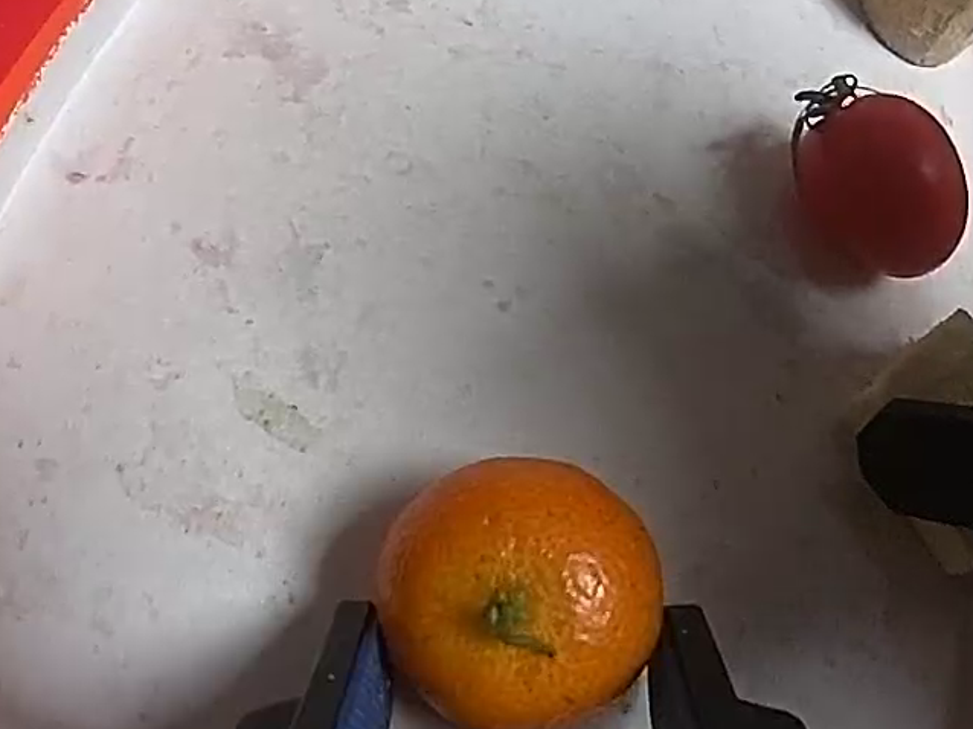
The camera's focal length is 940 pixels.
If a sheet slid horizontally across the camera's lens and covered the tomato near [880, 177] before the orange near [516, 577], which side did it come in from, right or left? -> Right
If I put my fingers on the right side of the orange near [516, 577], from the camera's view, are they between the orange near [516, 577] and the tomato near [880, 177]? -> Yes
If you read the image row by row starting at the bottom edge, which of the orange near [516, 577] or the tomato near [880, 177] comes up first? -> The orange
